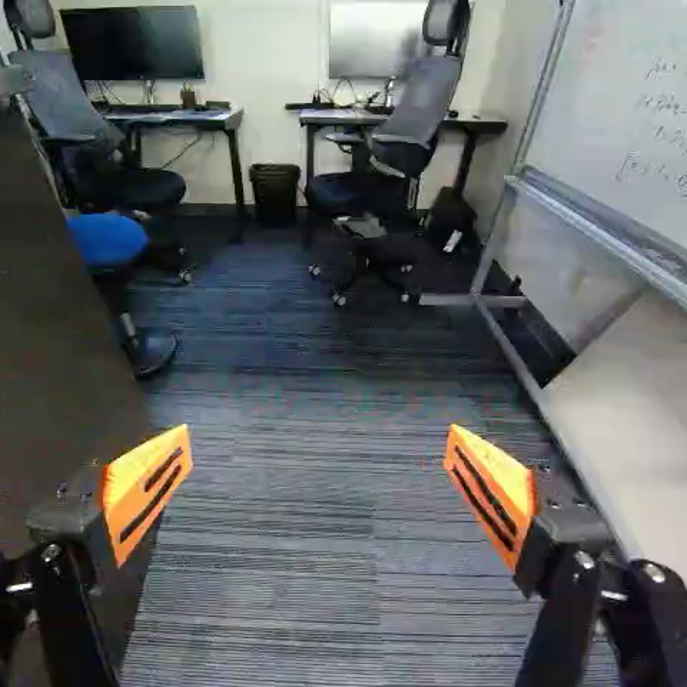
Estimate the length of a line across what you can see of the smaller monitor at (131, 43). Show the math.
True size ~ 82.9 cm
Opposite edges: (68, 45), (198, 41)
Size in the image = sqrt((198 - 68)**2 + (45 - 41)**2) = 130 px
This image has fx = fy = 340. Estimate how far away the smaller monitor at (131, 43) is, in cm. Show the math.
Depth = focal length * true size / size in the image = 340 * 82.9 / 130 = 216.8 cm
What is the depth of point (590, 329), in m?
1.31
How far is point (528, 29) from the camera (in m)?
1.78
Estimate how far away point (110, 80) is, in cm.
232.4
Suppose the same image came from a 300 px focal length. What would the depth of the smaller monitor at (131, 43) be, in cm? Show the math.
Depth = focal length * true size / size in the image = 300 * 82.9 / 130 = 191.3 cm
